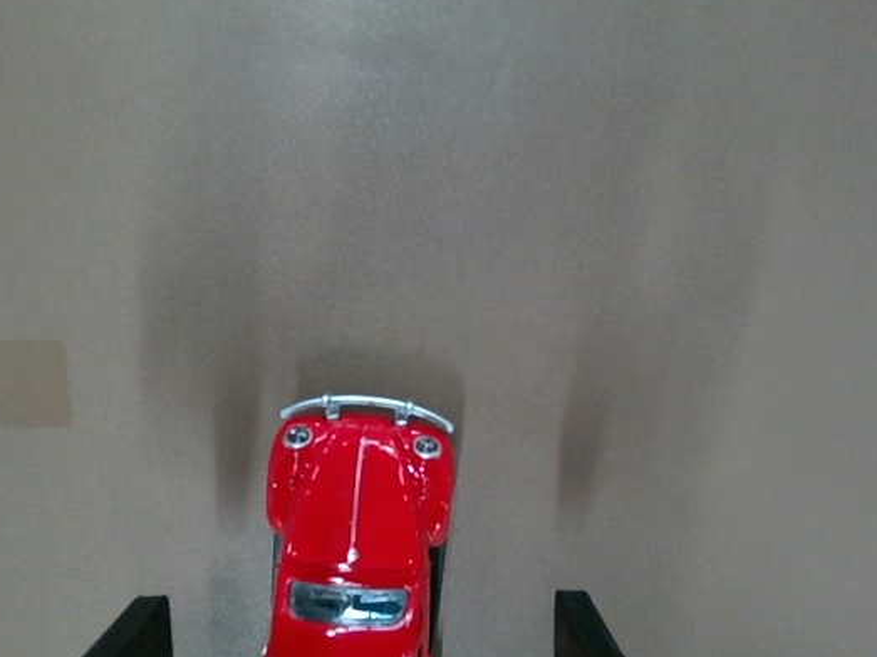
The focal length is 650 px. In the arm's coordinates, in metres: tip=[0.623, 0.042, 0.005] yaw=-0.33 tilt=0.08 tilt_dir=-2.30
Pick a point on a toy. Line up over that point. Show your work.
Toy: pixel (354, 590)
Going straight down, the gripper lands at: (366, 606)
Error right in the image ~ 0.000 m
Error up in the image ~ 0.016 m
Image right, in the arm's axes = (cos(yaw), sin(yaw)) = (cos(-0.33), sin(-0.33)) = (0.946, -0.324)
Image up, in the arm's axes = (-sin(yaw), cos(yaw)) = (0.324, 0.946)
Move = error right * image right + error up * image up = 0.000 * (0.946, -0.324) + 0.016 * (0.324, 0.946) = (0.005, 0.015) m
Goal = tip + move = (0.623, 0.042) + (0.005, 0.015) = (0.628, 0.057) m
Distance to move = sqrt(0.005**2 + 0.015**2) = 0.016 m
Lined up already (within 0.02 m)? 0.016 < 0.02, so yes
